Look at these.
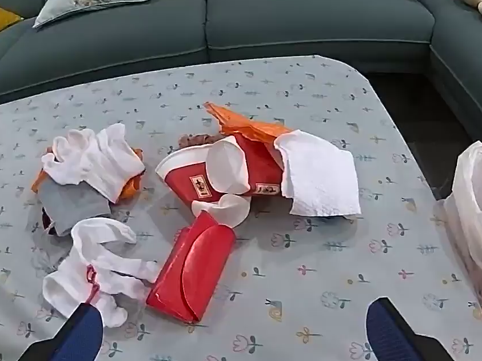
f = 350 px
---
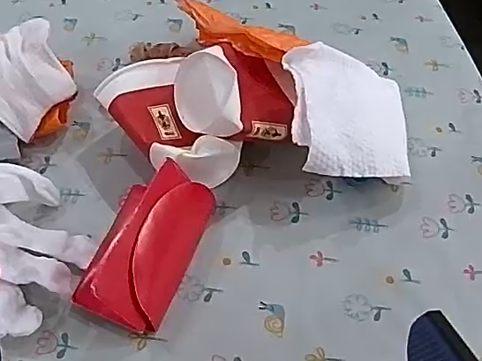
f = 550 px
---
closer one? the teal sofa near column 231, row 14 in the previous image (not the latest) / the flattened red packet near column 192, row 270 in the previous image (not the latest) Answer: flattened red packet
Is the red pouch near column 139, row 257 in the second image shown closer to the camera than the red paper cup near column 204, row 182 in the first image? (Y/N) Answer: Y
